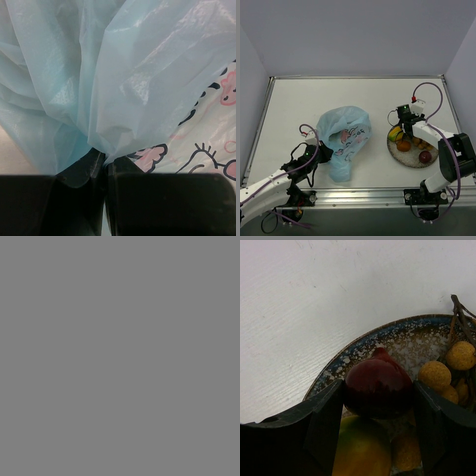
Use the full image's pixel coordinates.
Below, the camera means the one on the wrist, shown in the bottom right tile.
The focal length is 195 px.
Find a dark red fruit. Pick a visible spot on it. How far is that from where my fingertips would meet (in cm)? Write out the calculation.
Where the fingertips would meet: pixel (377, 384), depth ≈ 14.9 cm
Dark red fruit: pixel (378, 392), depth ≈ 12.4 cm
Forward = object depth - fingertip depth = 12.4 - 14.9 = -2.5 cm
Right of the fingertips ≈ 0.1 cm
Down from the fingertips ≈ 0.2 cm
Total distance = sqrt(forward^2 + right^2 + down^2) = sqrt((-2.5)^2 + 0.1^2 + 0.2^2) = 2.5 cm
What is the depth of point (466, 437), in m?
0.06
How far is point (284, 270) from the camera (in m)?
0.18
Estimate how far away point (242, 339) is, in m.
0.18
